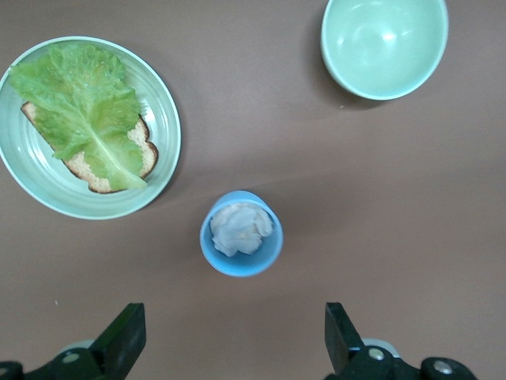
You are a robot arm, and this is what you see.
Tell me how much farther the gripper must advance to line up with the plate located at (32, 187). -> roughly 19 centimeters
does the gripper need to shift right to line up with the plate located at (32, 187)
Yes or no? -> no
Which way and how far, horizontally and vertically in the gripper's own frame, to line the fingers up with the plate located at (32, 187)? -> 24 centimeters to the left, 5 centimeters up
